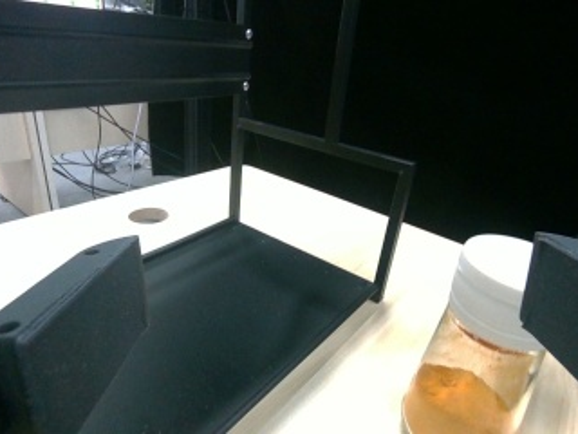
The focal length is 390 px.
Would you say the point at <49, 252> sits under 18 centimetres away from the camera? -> No.
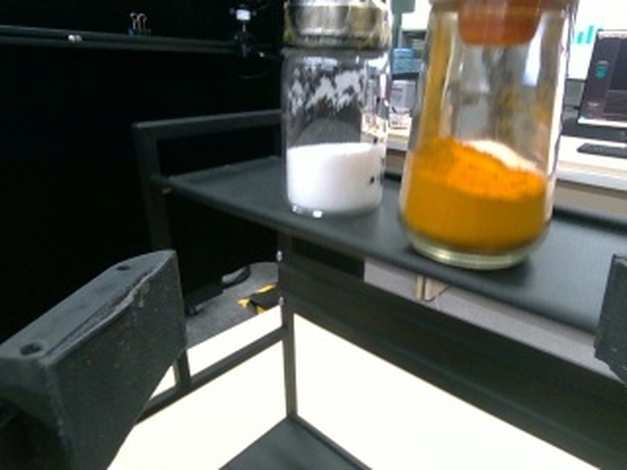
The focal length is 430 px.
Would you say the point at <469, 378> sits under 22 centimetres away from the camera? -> No.
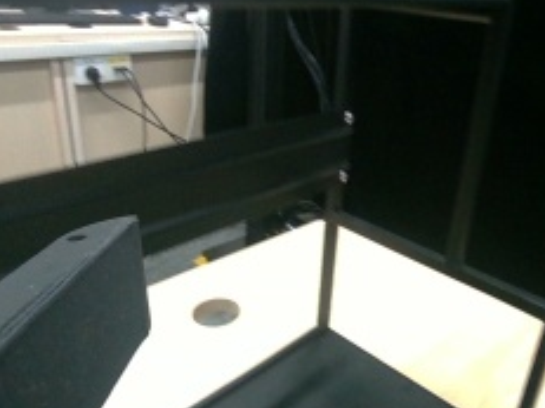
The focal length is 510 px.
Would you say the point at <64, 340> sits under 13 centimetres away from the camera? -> Yes.
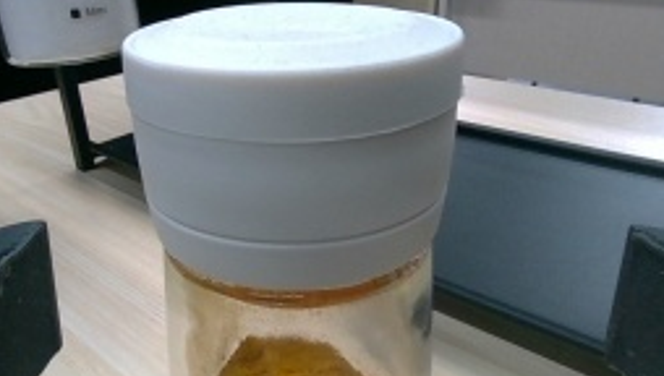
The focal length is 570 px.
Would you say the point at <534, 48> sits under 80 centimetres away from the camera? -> No.
